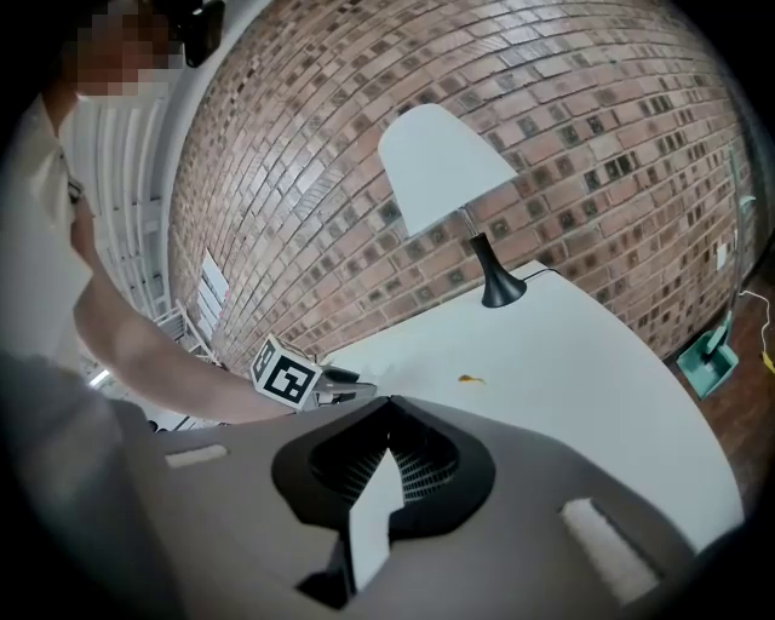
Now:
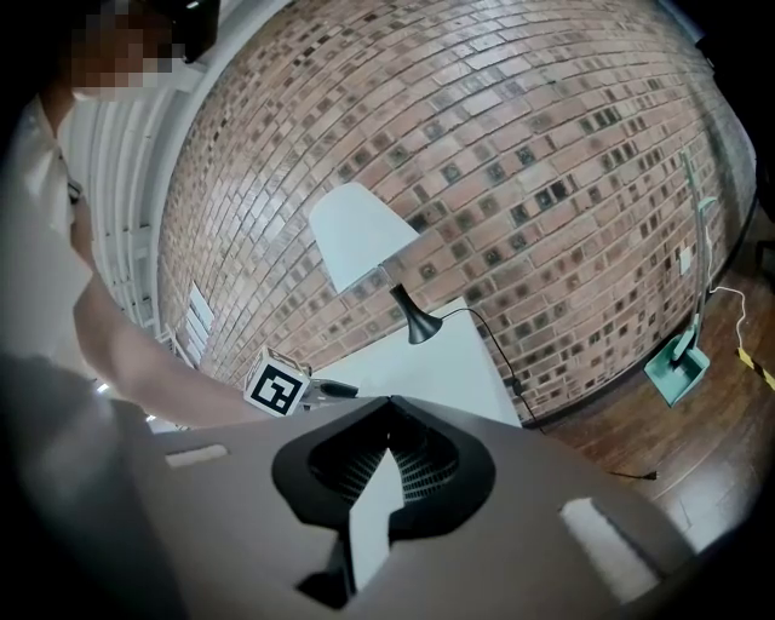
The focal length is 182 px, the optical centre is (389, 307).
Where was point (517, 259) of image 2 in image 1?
[588, 227]
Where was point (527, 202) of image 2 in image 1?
[598, 170]
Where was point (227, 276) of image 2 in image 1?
[245, 238]
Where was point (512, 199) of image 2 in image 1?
[585, 164]
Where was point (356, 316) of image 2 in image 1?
[406, 280]
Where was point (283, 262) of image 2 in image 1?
[319, 214]
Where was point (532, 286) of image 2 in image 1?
[599, 257]
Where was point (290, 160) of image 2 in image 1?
[335, 99]
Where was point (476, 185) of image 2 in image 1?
[552, 143]
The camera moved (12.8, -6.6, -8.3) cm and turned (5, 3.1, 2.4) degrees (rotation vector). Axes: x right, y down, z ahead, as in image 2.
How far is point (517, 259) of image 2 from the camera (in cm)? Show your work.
Match in image 1: (588, 227)
Lens distortion: too large to triangulate
Depth by eye: about 41.3 cm
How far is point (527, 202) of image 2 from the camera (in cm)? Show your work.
Match in image 1: (598, 170)
Lens distortion: too large to triangulate
Depth by eye: about 35.4 cm
